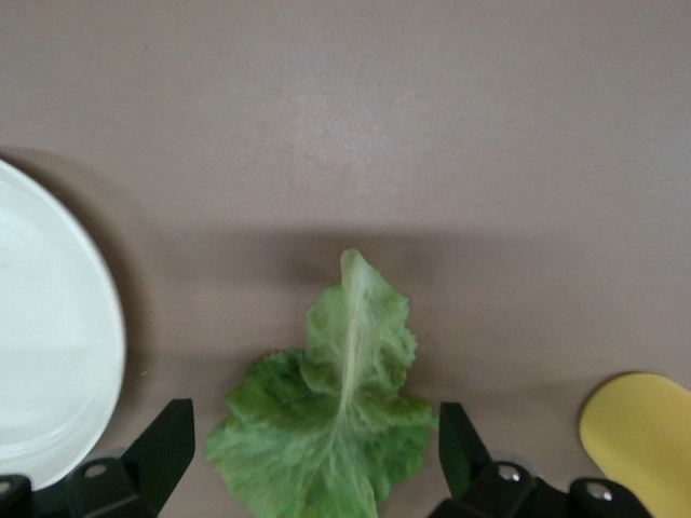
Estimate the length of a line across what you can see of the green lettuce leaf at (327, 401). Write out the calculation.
Real size: about 10.9 cm
Opposite edges: (271, 355), (415, 473)
Size in the image = sqrt((415 - 271)^2 + (473 - 355)^2) = 186 px
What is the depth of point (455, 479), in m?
0.127
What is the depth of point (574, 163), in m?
0.216
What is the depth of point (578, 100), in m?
0.211
